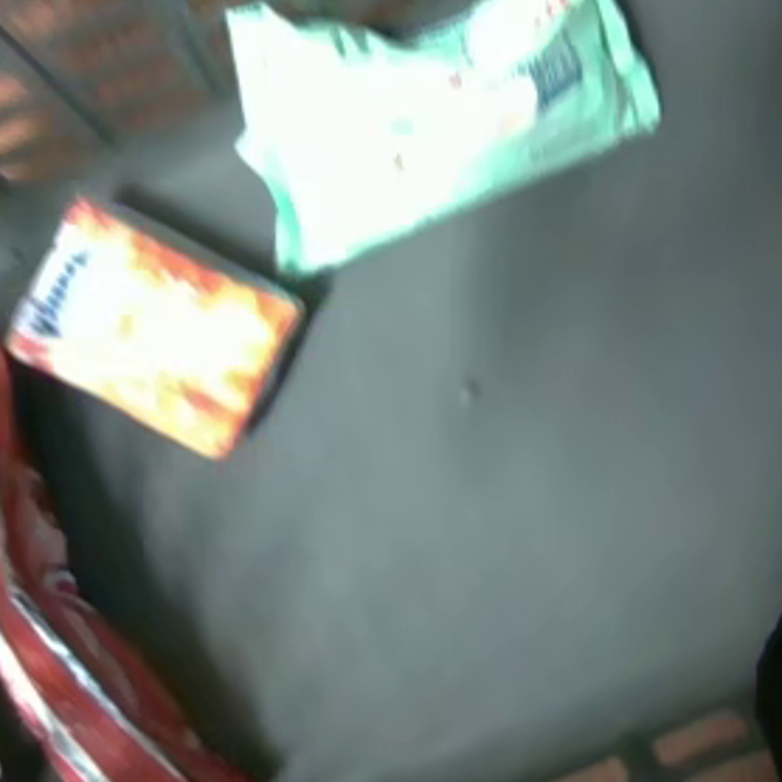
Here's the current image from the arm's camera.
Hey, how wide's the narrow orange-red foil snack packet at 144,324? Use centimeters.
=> about 5.2 cm
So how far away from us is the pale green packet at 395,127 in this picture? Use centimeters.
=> about 25.7 cm
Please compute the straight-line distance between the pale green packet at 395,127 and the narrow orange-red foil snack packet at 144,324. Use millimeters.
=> about 92 mm
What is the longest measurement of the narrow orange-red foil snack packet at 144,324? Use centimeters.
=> about 7.5 cm
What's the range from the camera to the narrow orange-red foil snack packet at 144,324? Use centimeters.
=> about 27.0 cm
